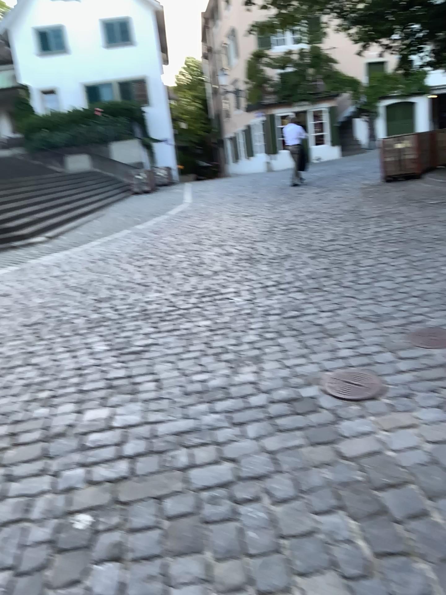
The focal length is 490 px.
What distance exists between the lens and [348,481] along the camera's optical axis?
6.12 ft

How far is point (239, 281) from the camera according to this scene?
478cm

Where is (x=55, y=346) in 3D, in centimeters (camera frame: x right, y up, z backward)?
(-124, -41, -369)

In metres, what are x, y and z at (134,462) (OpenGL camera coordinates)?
(-0.38, -0.74, -2.14)

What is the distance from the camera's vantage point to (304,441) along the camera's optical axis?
2146 mm

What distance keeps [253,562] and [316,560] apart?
0.20 m

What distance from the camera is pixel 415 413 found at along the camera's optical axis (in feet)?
7.42

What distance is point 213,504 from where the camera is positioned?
72.3 inches

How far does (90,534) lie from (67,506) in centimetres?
20

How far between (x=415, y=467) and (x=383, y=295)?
2104 millimetres

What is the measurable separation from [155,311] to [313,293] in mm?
1344

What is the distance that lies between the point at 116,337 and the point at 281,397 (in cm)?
164

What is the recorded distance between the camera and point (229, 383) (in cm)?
277

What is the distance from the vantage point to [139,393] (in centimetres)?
279

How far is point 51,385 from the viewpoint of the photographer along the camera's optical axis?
3.02m

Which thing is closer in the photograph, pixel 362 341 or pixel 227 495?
pixel 227 495

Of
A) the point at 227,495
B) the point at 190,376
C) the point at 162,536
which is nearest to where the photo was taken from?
the point at 162,536

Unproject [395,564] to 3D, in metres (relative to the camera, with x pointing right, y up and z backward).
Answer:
(0.52, -0.83, -1.50)

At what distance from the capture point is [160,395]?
8.96 ft

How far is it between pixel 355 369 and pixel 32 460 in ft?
5.58

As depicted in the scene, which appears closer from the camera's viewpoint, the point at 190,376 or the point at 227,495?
the point at 227,495

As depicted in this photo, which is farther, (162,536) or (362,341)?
(362,341)

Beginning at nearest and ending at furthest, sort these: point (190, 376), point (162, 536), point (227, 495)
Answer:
point (162, 536), point (227, 495), point (190, 376)
